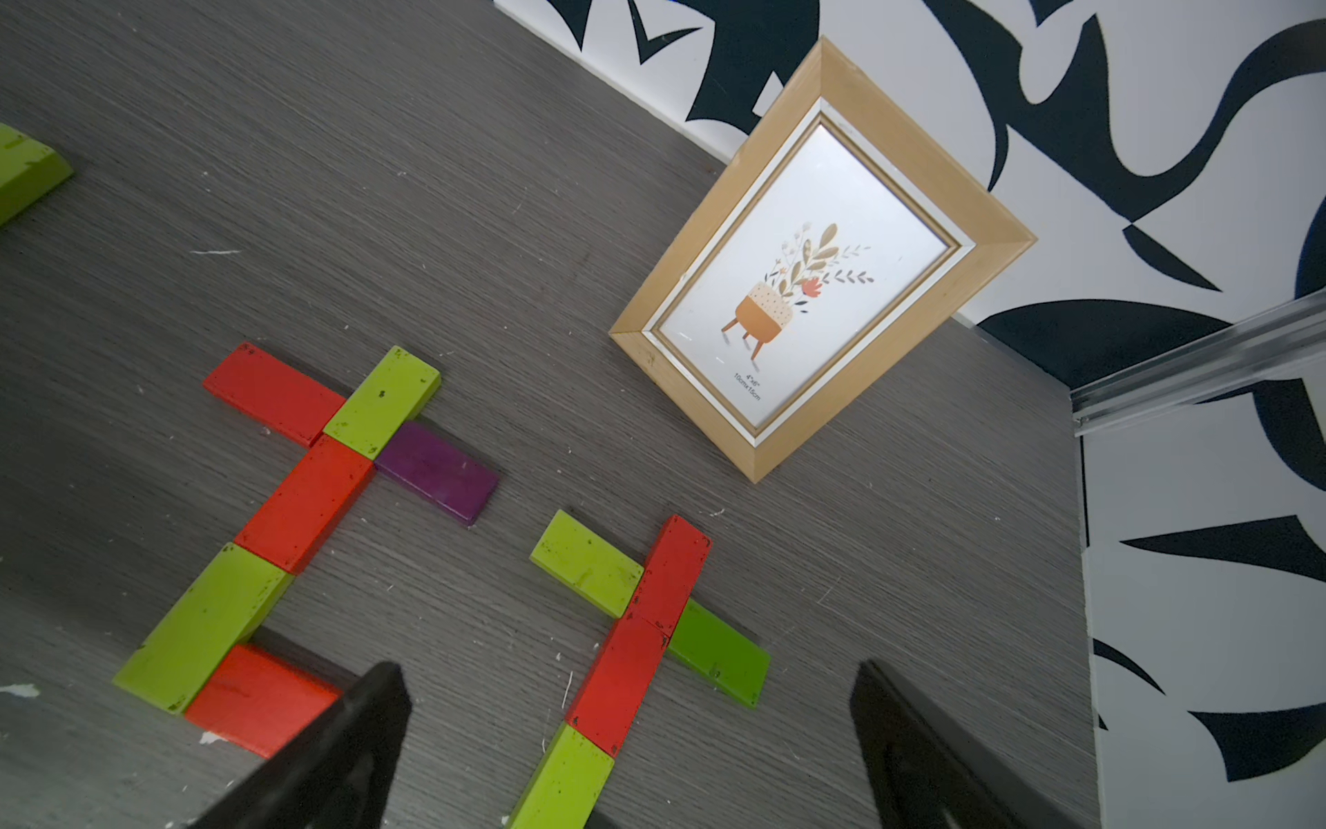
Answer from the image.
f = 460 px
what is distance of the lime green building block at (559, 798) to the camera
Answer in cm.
The depth is 21.6 cm.
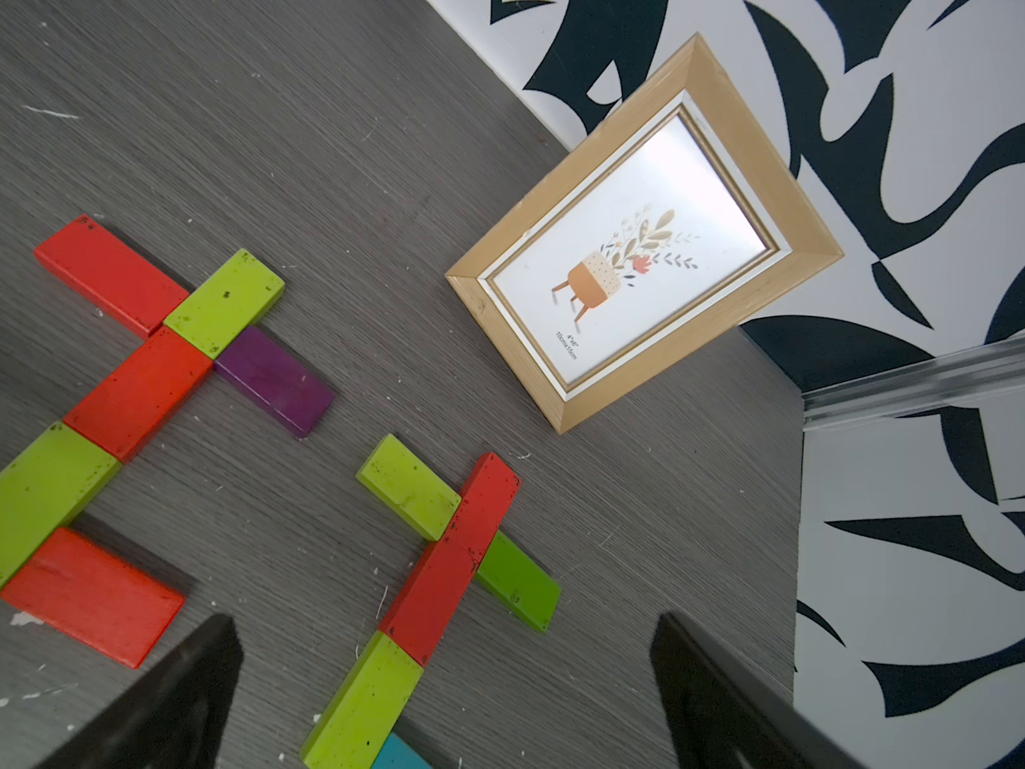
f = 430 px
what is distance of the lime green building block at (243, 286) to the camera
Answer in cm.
The depth is 23.9 cm.
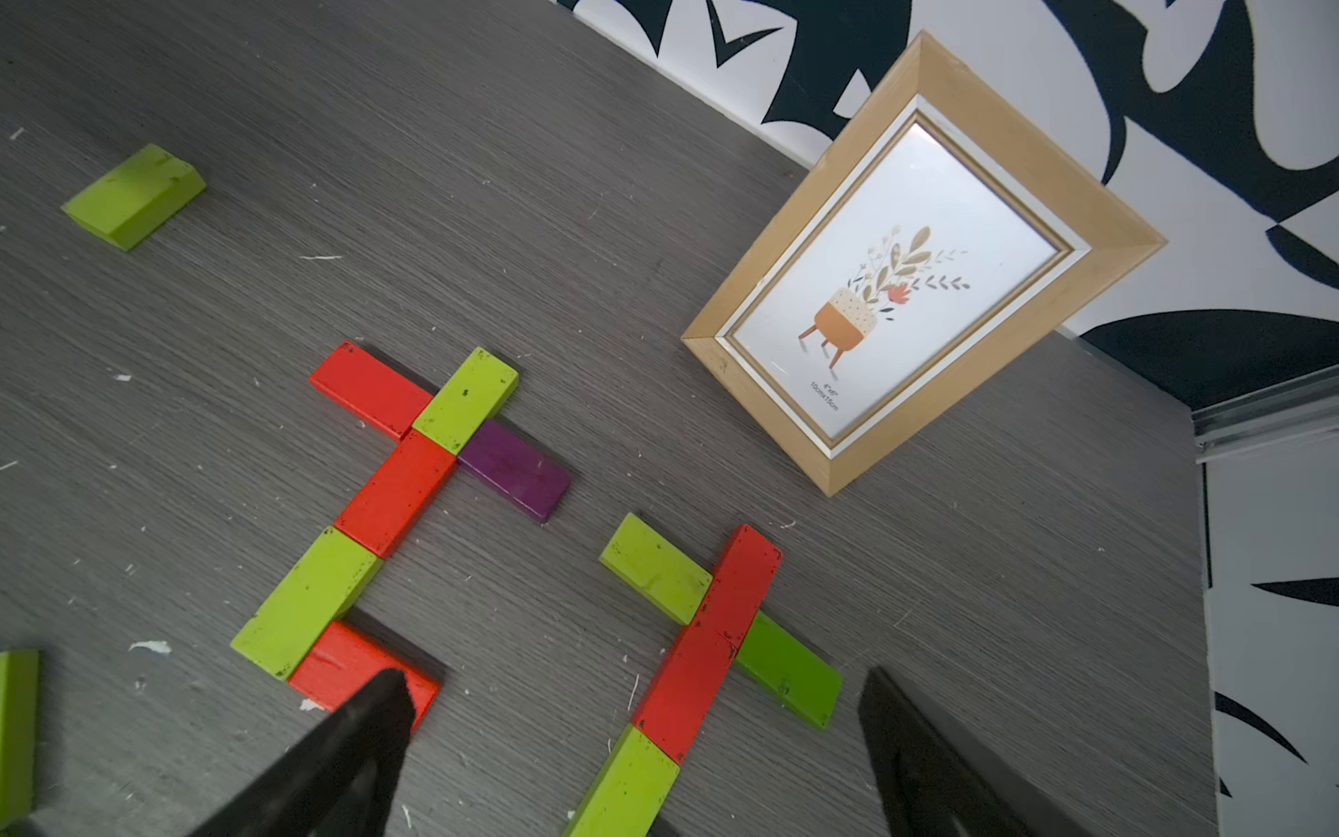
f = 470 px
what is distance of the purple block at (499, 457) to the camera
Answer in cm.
The depth is 26.3 cm.
